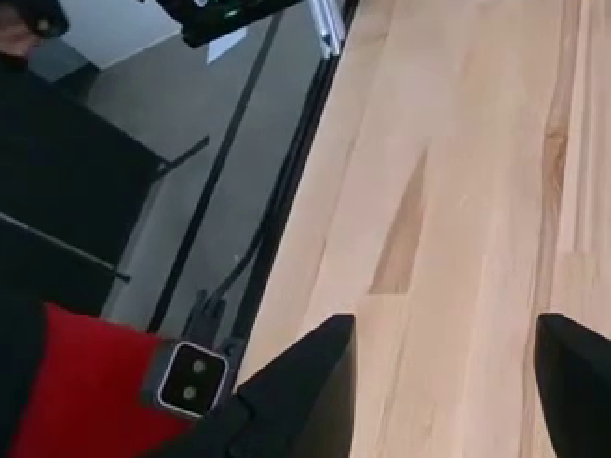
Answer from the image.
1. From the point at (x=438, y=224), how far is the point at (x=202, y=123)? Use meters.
2.538 meters.
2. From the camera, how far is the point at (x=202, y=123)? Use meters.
2.819 meters.
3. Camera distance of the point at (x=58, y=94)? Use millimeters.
2448 millimeters.
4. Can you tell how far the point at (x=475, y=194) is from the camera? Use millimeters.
375 millimeters.
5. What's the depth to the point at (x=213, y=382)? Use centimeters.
42.9 centimeters.
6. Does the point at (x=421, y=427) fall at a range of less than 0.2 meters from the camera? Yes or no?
No.
